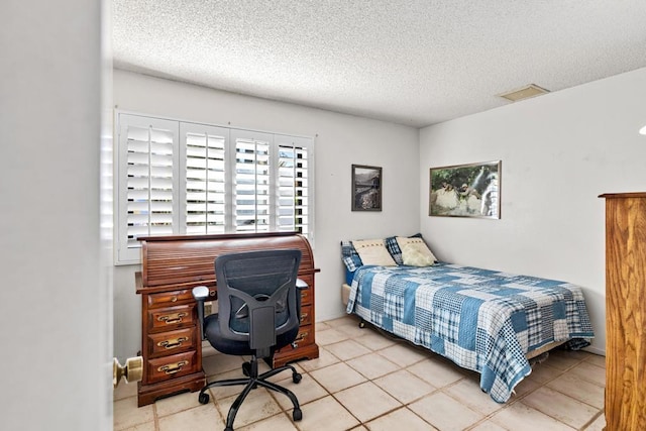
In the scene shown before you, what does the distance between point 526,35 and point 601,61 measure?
3.01 feet

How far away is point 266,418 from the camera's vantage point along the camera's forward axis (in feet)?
6.61

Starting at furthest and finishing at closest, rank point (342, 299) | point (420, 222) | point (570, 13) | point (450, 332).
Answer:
1. point (420, 222)
2. point (342, 299)
3. point (450, 332)
4. point (570, 13)

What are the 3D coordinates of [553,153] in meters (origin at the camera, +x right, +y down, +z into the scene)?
(2.40, -0.64, 3.25)

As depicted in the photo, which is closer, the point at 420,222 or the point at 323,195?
the point at 323,195

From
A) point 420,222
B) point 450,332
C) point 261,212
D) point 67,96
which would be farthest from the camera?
point 420,222

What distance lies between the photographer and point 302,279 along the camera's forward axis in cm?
285

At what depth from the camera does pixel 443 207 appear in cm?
438

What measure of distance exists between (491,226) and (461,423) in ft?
8.13

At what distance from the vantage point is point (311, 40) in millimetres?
2260

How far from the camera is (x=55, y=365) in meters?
0.24

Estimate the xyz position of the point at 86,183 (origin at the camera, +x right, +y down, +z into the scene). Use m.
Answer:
(-0.21, -0.03, 0.28)

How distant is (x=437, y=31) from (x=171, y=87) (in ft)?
7.69

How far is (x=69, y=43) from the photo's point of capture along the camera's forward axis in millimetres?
254

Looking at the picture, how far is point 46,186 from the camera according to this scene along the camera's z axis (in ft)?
0.76

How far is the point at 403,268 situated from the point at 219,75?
2.82 meters

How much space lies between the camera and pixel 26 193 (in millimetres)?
213

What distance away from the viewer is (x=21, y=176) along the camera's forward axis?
0.69 ft

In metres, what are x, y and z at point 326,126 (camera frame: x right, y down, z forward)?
(0.04, -1.10, 3.87)

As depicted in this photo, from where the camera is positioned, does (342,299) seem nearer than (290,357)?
No

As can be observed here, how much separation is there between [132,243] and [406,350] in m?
2.70

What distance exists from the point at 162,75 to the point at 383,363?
3244 mm

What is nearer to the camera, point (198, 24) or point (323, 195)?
point (198, 24)
